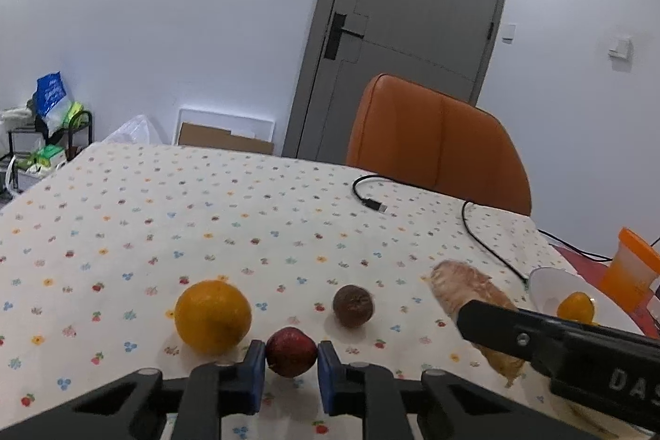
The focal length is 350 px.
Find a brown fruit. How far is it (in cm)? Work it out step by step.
Pixel: (352, 306)
Endpoints: (337, 322), (368, 291)
Size in pixels = √((368 - 337)² + (322 - 291)²) = 44 px
Real size ≈ 2.7 cm
Distance from the camera = focal length × real size / size in pixels = 350 × 2.7 / 44 = 21.5 cm
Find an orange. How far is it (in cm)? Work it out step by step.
Pixel: (211, 317)
Endpoints: (185, 344), (238, 290)
Size in pixels = √((238 - 185)² + (344 - 290)²) = 76 px
Real size ≈ 3.8 cm
Distance from the camera = focal length × real size / size in pixels = 350 × 3.8 / 76 = 17.5 cm
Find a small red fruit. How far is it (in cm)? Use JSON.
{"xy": [290, 351], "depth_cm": 14.8}
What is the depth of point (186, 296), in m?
0.165
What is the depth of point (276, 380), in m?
0.171
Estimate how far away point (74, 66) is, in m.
1.266
